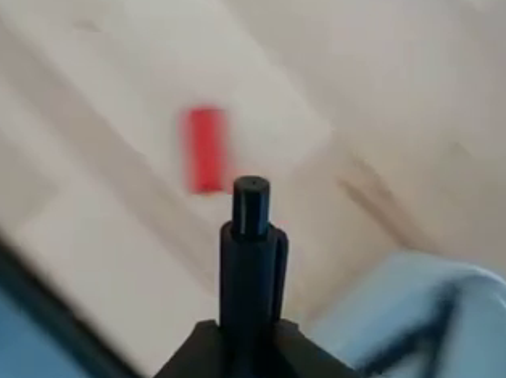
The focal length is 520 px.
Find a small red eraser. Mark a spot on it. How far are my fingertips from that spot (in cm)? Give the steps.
Where the fingertips would meet: pixel (251, 339), depth ≈ 10.9 cm
Small red eraser: pixel (203, 123), depth ≈ 30.2 cm
Forward = object depth - fingertip depth = 30.2 - 10.9 = 19.3 cm
Right of the fingertips ≈ -0.9 cm
Down from the fingertips ≈ -9.2 cm
Total distance = √(forward² + right² + down²) = √(19.3² + (-0.9)² + (-9.2)²) = 21.4 cm
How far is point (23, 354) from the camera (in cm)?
91.9
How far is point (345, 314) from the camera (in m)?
0.31
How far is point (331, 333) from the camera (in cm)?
30.3
